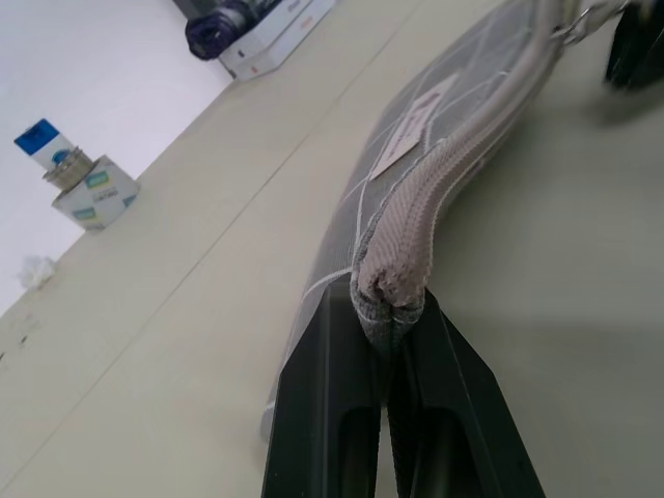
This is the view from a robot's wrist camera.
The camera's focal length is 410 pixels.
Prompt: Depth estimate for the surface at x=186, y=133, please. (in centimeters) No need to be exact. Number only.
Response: 60

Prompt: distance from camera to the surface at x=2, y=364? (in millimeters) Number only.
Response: 392

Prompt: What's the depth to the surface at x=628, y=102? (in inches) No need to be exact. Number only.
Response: 5

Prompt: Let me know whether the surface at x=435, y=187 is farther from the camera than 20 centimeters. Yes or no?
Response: No

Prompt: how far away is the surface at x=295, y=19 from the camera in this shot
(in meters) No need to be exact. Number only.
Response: 0.54

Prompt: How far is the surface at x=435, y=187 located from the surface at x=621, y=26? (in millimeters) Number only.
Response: 122

